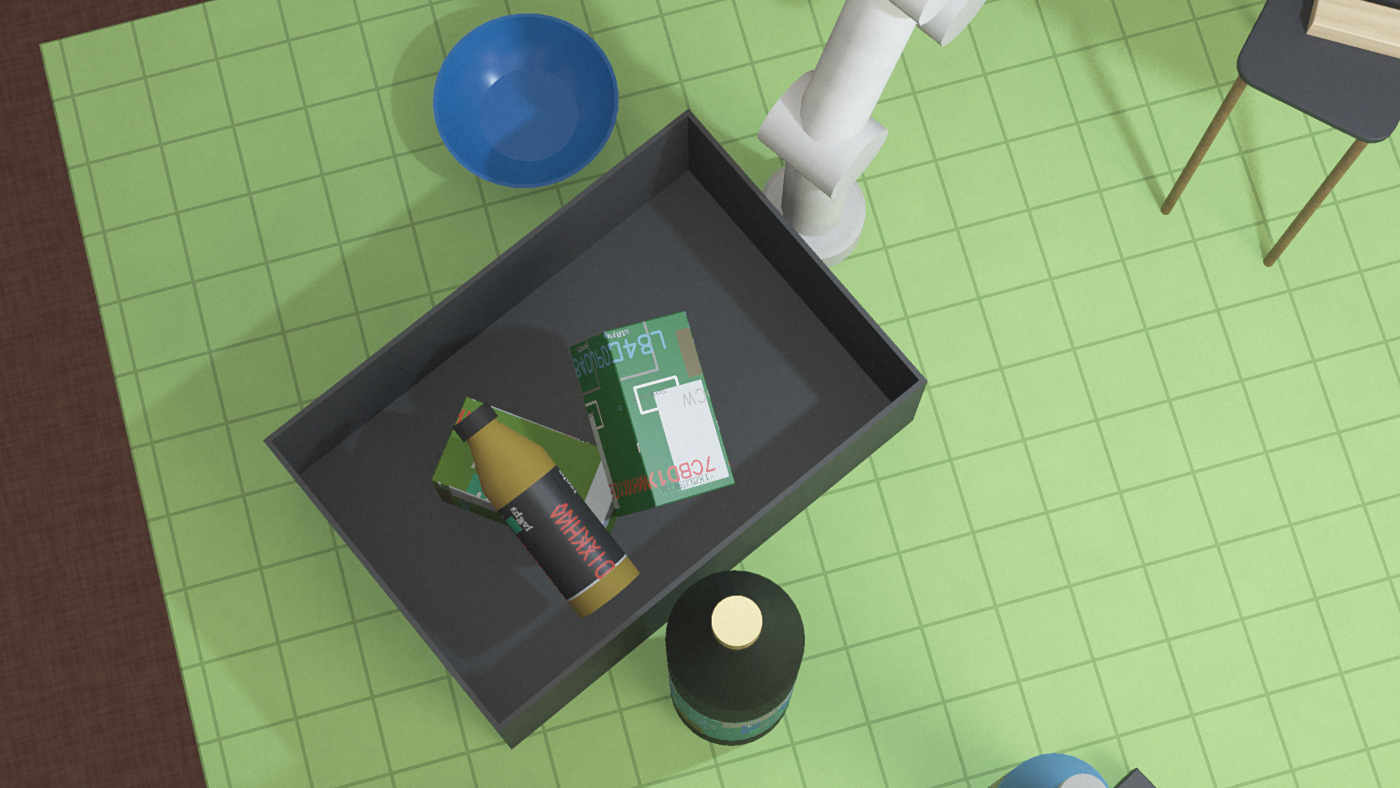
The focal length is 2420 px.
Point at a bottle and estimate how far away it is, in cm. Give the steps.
Pixel: (733, 656)
Opposite edges: (667, 658), (802, 658)
Apparent size = 802 − 667 = 135 px
Real size ≈ 8.4 cm
Distance from the camera = focal length × real size / apparent size = 2420 × 8.4 / 135 = 150.6 cm
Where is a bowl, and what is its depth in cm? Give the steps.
Pixel: (525, 100)
Opposite edges: (433, 100), (618, 100)
Apparent size = 618 − 433 = 185 px
Real size ≈ 13.9 cm
Distance from the camera = focal length × real size / apparent size = 2420 × 13.9 / 185 = 181.8 cm
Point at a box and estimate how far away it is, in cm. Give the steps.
Pixel: (651, 413)
Opposite edges: (625, 326), (676, 500)
Apparent size = √((676 − 625)² + (500 − 326)²) = 181 px
Real size ≈ 12.3 cm
Distance from the camera = focal length × real size / apparent size = 2420 × 12.3 / 181 = 164.5 cm
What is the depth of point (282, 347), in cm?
180.6
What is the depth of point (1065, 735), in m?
1.737
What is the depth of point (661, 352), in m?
1.650
